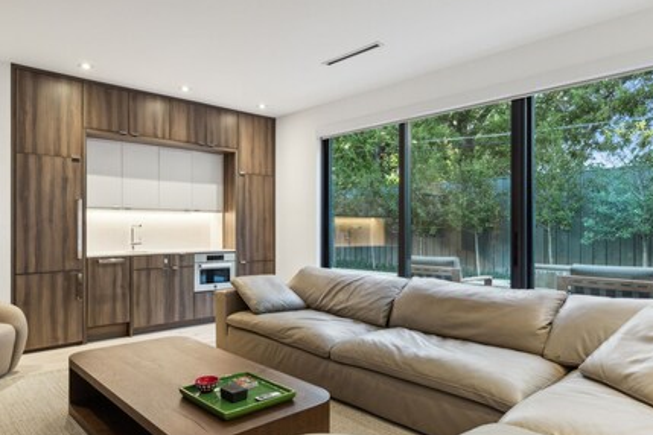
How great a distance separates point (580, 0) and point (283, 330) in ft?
9.88

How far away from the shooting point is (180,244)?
5.66 m

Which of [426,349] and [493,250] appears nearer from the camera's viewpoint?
[426,349]

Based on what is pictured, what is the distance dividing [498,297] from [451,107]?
197 centimetres

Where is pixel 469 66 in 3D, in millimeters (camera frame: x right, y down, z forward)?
(1241, -1333, 4292)

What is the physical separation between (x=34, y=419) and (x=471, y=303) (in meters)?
2.90

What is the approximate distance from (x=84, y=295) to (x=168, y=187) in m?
1.61

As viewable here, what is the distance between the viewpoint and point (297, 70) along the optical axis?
175 inches

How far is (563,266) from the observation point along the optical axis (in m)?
3.86

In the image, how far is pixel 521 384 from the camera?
238cm

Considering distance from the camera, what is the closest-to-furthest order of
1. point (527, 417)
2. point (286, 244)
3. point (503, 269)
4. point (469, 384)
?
1. point (527, 417)
2. point (469, 384)
3. point (503, 269)
4. point (286, 244)

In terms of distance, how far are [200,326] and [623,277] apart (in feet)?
13.6

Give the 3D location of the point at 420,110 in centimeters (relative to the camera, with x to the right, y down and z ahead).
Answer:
(89, -103, 463)

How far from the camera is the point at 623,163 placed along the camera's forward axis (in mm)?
3596

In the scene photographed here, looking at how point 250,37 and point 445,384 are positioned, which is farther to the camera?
point 250,37

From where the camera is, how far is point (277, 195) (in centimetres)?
621

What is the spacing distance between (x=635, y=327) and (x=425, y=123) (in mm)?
2830

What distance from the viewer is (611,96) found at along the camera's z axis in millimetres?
3639

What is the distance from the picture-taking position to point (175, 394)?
2.17m

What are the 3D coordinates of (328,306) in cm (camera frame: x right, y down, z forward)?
(0, 79, 406)

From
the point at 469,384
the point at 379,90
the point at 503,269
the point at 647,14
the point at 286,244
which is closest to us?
the point at 469,384

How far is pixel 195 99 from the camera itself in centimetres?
530

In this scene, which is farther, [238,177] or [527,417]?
[238,177]
